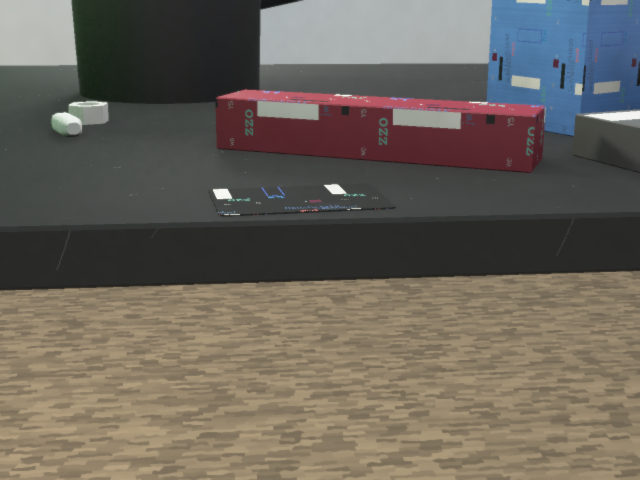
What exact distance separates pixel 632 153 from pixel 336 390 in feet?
6.199

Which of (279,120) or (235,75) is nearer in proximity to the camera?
(279,120)

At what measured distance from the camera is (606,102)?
2.190ft

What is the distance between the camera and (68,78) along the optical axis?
0.990 metres

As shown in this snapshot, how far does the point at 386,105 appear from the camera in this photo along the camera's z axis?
0.569 meters

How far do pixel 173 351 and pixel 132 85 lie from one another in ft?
6.167

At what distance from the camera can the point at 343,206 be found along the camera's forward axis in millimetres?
461

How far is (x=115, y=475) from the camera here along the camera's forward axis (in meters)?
1.978

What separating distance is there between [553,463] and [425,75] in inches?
49.41

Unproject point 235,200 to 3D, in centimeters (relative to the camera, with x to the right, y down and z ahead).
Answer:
(-4.2, -2.0, 47.1)

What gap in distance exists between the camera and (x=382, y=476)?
6.500 ft

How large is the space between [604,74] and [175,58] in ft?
1.147

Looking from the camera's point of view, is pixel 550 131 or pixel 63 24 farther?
pixel 63 24

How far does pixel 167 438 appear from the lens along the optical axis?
213.5cm

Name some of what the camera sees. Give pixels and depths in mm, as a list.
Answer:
- nut [90, 112]: 697 mm
- box [383, 129]: 567 mm

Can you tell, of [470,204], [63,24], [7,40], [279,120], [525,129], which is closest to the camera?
[470,204]

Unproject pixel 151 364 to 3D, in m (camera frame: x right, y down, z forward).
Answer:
(-0.448, 0.331, 2.532)

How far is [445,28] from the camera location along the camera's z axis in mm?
3620
